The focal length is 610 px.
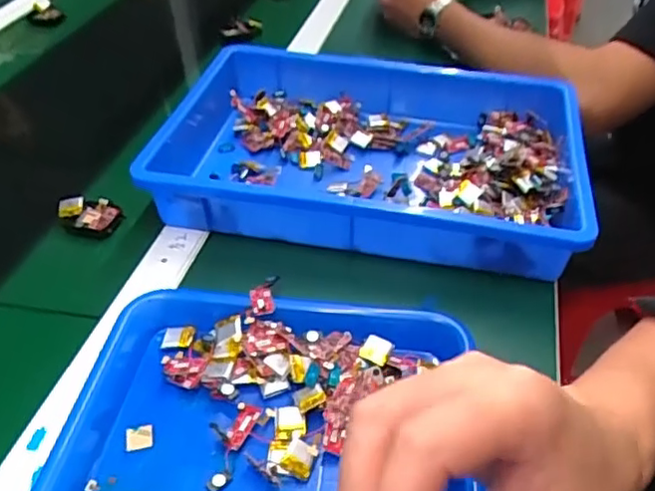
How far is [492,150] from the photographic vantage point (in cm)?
59.0

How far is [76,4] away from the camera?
3.979 feet

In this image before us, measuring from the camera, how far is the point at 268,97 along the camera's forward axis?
65.9cm

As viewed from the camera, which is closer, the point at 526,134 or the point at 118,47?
the point at 526,134

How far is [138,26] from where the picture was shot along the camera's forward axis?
1138mm

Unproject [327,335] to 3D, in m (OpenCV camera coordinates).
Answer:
(0.000, 0.065, 0.438)

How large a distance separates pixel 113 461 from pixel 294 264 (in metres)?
0.21

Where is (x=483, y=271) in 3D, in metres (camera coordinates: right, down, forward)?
(0.127, 0.021, 0.491)

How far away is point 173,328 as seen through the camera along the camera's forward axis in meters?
0.45

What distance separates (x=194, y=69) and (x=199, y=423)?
3.480 ft

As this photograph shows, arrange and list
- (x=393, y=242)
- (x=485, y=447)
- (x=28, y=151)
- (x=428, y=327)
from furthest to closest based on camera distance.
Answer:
1. (x=28, y=151)
2. (x=393, y=242)
3. (x=428, y=327)
4. (x=485, y=447)

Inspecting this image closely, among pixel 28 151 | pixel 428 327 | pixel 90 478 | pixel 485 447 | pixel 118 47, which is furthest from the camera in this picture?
pixel 28 151

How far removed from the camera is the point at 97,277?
51.6 centimetres

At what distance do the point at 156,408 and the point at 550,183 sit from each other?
0.38m

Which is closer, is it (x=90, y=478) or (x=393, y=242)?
(x=90, y=478)

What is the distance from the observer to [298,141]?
60.9 centimetres

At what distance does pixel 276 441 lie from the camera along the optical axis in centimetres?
38.2

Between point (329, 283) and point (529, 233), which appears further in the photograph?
point (329, 283)

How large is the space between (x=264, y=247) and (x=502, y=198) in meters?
0.21

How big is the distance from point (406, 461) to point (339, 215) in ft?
1.01

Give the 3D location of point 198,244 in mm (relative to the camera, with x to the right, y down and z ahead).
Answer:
(-109, -1, 525)

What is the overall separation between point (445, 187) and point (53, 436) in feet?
1.20

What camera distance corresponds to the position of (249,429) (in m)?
0.39
